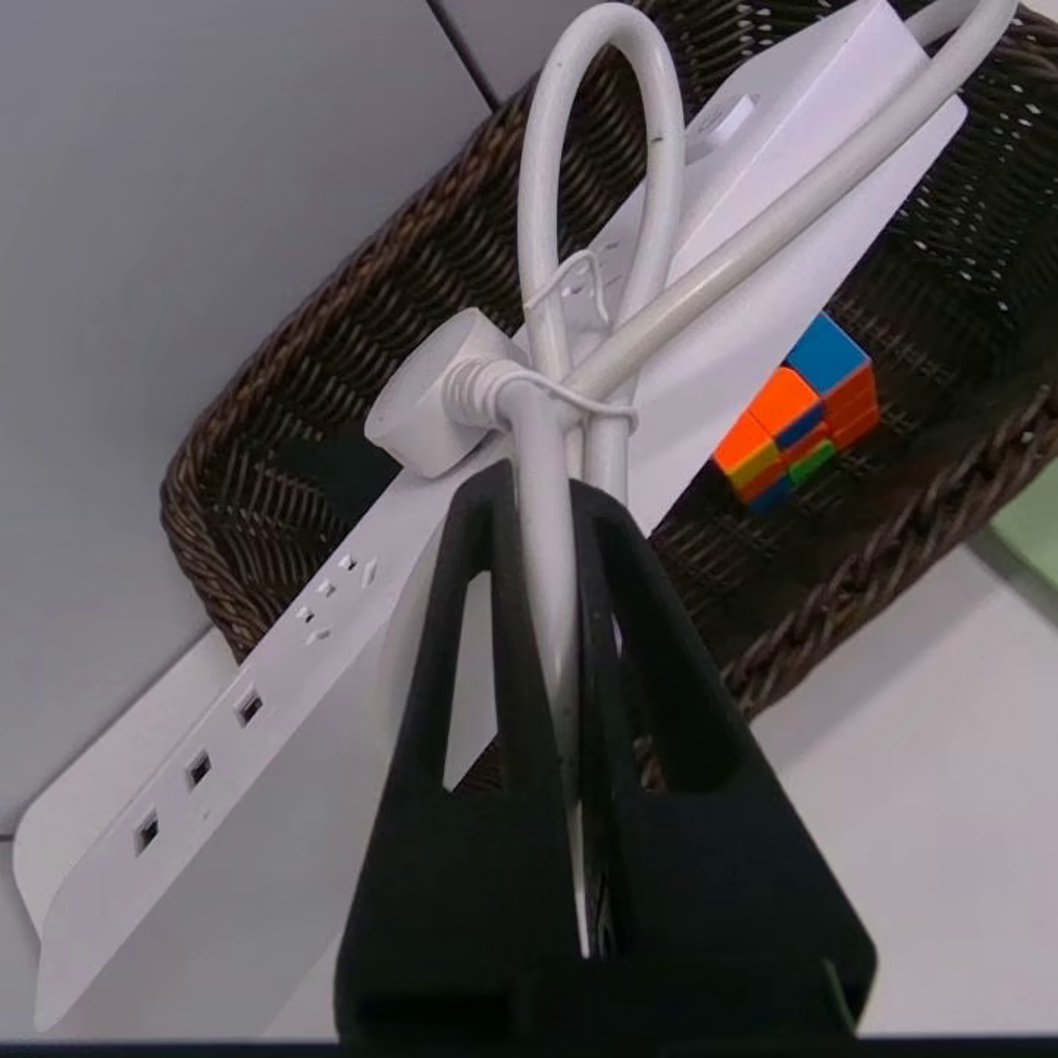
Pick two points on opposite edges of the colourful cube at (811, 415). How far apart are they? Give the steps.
Real span ≈ 6.3 cm
Endpoints: (745, 501), (861, 352)
Apparent span = √((861 − 745)² + (501 − 352)²) = 189 px
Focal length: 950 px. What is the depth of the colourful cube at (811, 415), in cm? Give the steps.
Depth = focal length × real span / apparent span = 950 × 6.3 / 189 = 31.7 cm
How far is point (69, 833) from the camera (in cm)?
46.7
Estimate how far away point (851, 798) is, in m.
0.327
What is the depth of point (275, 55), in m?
0.275
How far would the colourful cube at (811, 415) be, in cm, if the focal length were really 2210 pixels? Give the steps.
Depth = focal length × real span / apparent span = 2210 × 6.3 / 189 = 73.7 cm
